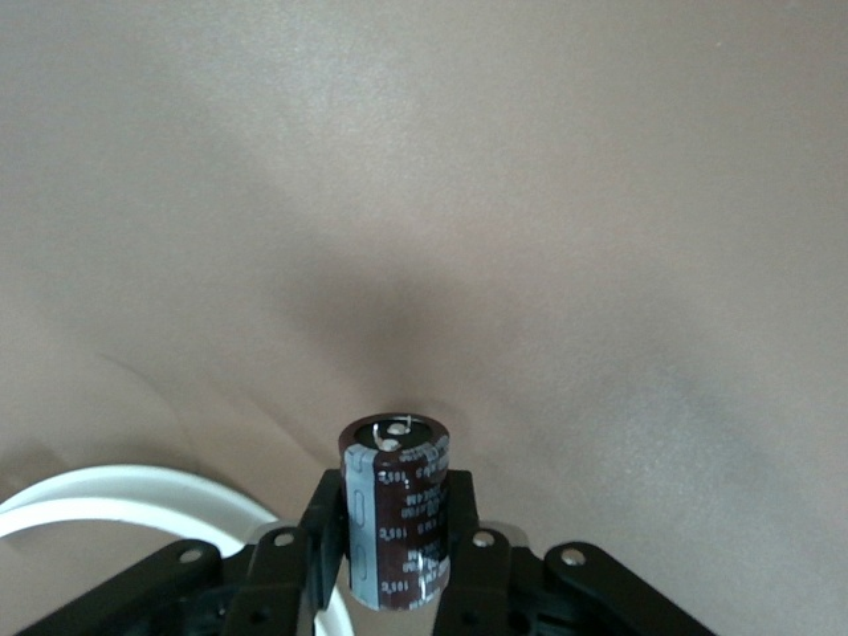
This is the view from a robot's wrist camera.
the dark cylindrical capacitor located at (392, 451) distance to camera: 12.9 centimetres
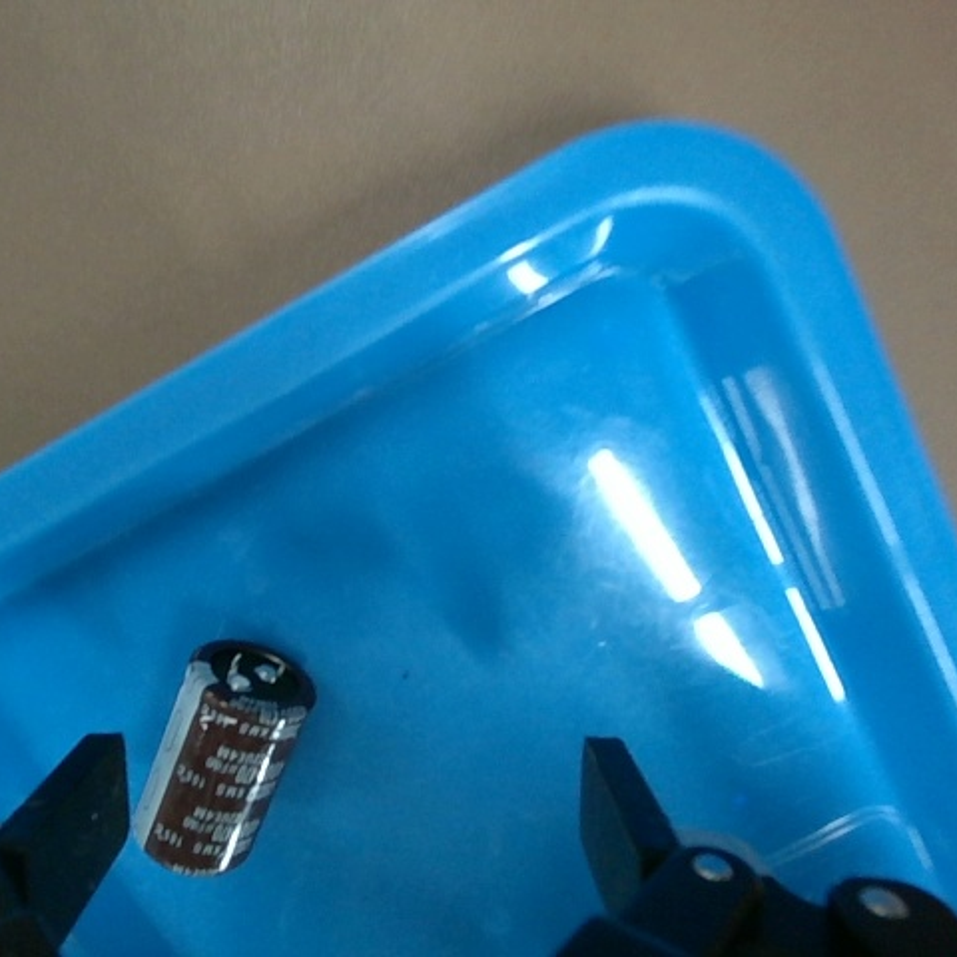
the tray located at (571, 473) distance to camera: 17.8 centimetres
